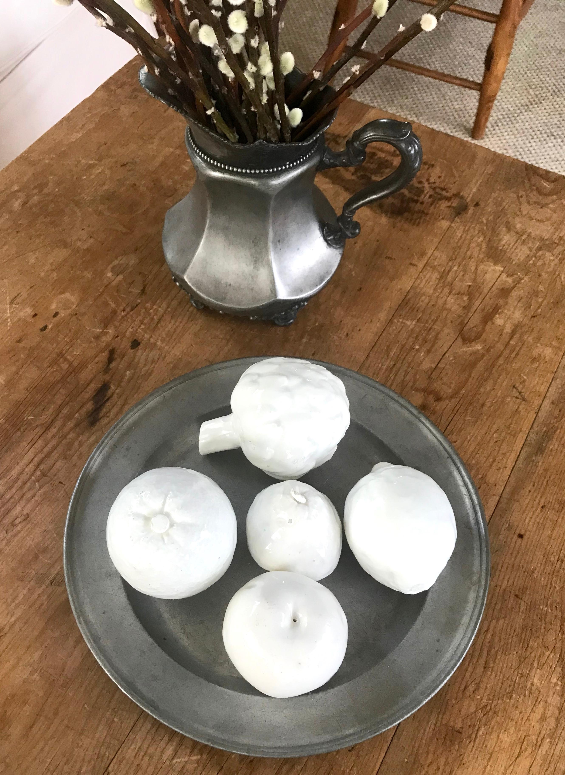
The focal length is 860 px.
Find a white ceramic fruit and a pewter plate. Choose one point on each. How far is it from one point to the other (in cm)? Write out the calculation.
White ceramic fruit: at (282, 417), depth ≈ 62.6 cm
Pewter plate: at (191, 628), depth ≈ 62.4 cm
Difference across the image ≈ 16.7 cm
Depth difference = 62.6 - 62.4 = 0.2 cm
Straight-line distance = √(difference across the image² + depth difference²) = √(16.7² + 0.2²) = 16.7 cm
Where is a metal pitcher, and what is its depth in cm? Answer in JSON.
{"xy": [267, 215], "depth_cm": 68.3}
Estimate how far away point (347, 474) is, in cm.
68.7
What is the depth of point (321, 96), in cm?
64.4
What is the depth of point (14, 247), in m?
0.820
